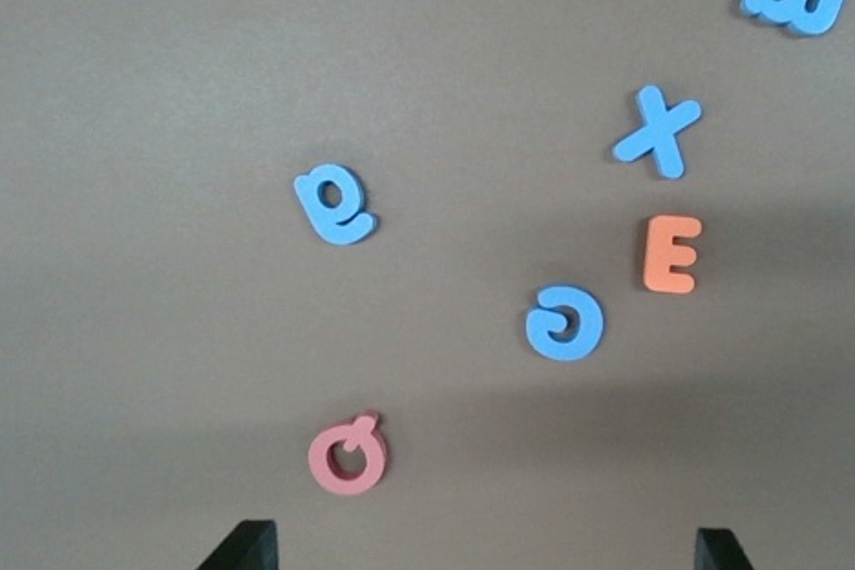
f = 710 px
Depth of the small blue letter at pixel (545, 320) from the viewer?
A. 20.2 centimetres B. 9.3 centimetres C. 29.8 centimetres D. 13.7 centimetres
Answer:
C.
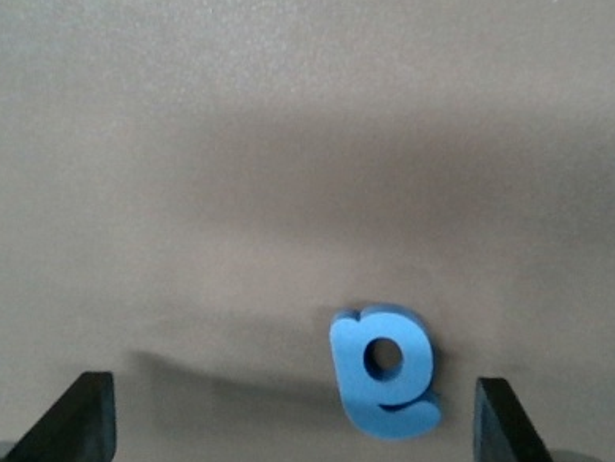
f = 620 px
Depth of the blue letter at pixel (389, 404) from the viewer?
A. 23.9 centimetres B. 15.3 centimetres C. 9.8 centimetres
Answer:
B.
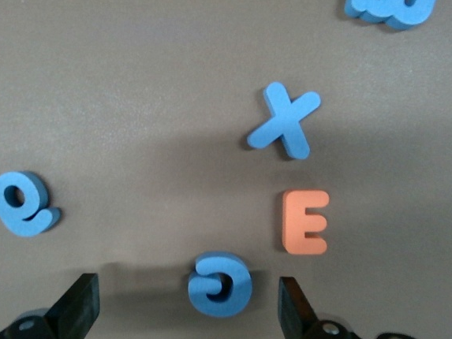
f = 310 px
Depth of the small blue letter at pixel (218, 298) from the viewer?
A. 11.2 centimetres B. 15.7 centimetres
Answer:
B.
